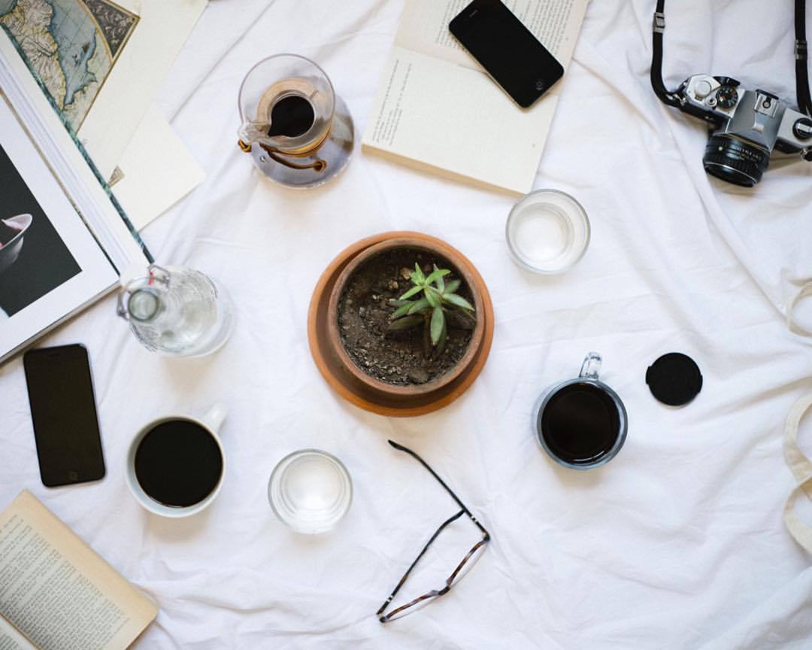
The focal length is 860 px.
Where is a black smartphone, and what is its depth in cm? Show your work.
Position in the image: (63, 414)
Opposite edges: (53, 347), (73, 483)
Size in pixels = sqrt((73 - 53)^2 + (483 - 347)^2) = 137 px
Actual size: about 13.4 cm
Depth = focal length * actual size / size in pixels = 860 * 13.4 / 137 = 84.1 cm
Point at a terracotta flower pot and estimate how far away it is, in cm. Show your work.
Position in the image: (368, 384)
Opposite edges: (313, 296), (480, 371)
Size in pixels = sqrt((480 - 313)^2 + (371 - 296)^2) = 183 px
Actual size: about 17.3 cm
Depth = focal length * actual size / size in pixels = 860 * 17.3 / 183 = 81.3 cm
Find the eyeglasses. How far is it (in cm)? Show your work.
Position in the image: (459, 567)
Opposite edges: (409, 612), (449, 487)
Size in pixels = sqrt((449 - 409)^2 + (612 - 487)^2) = 131 px
Actual size: about 12.7 cm
Depth = focal length * actual size / size in pixels = 860 * 12.7 / 131 = 83.4 cm
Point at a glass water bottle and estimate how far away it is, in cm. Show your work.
Position in the image: (177, 311)
Opposite edges: (119, 294), (231, 326)
Size in pixels = sqrt((231 - 119)^2 + (326 - 294)^2) = 116 px
Actual size: about 10.8 cm
Depth = focal length * actual size / size in pixels = 860 * 10.8 / 116 = 80.1 cm
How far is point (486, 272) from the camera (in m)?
0.843
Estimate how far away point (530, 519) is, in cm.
82.8
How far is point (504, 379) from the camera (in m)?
0.835
